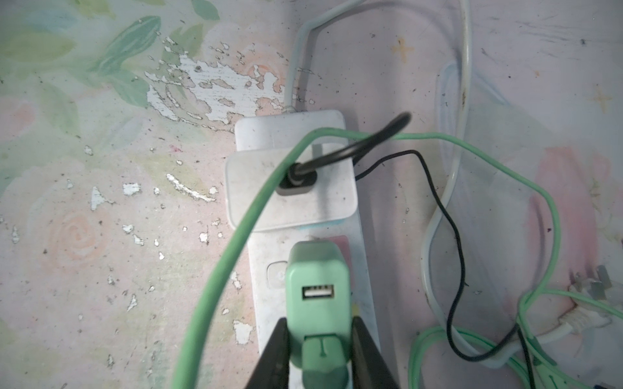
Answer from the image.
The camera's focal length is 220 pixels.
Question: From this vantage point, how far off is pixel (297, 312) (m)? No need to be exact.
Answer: 0.08m.

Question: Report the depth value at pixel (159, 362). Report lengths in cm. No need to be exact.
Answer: 15cm.

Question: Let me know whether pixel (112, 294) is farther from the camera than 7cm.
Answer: Yes.

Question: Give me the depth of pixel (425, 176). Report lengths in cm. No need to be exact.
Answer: 19cm.

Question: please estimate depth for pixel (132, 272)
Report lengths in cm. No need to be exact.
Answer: 16cm.

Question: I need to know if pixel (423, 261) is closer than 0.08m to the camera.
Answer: No.

